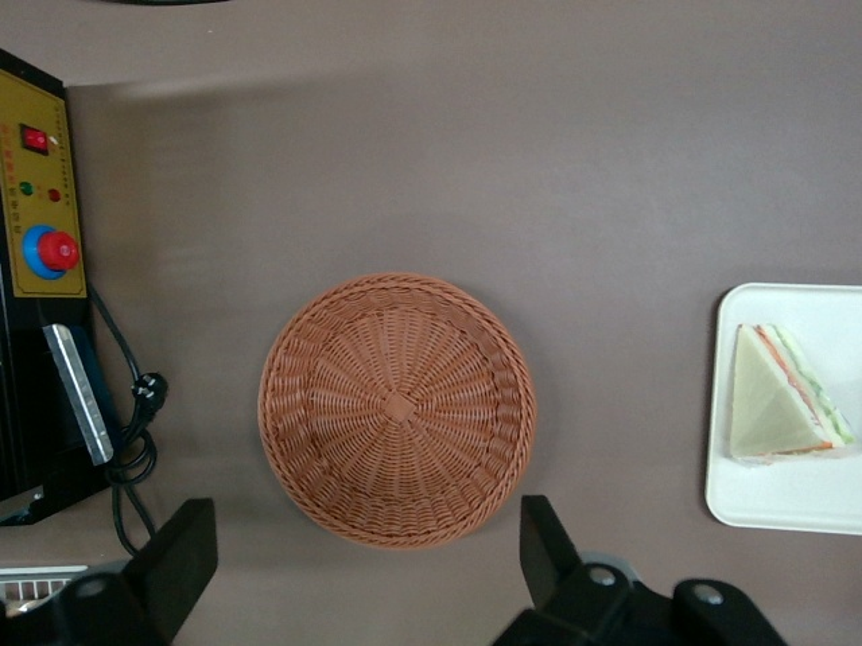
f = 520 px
- Which vertical line of a 3x3 composition grid lies farther from the sandwich: left or right?
[1] left
[2] right
- [1] left
- To approach the sandwich, should a gripper at the image's centre head right or left in the picture?
[1] left
[2] right
- [2] right
